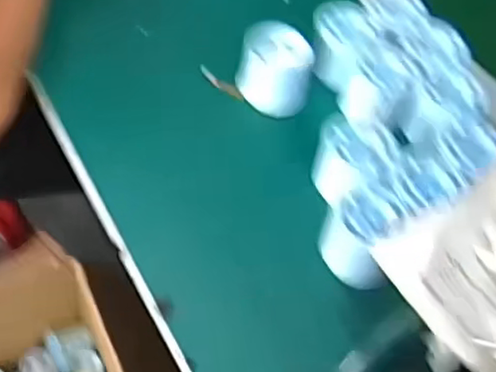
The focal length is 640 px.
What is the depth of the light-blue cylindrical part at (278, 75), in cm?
57.4
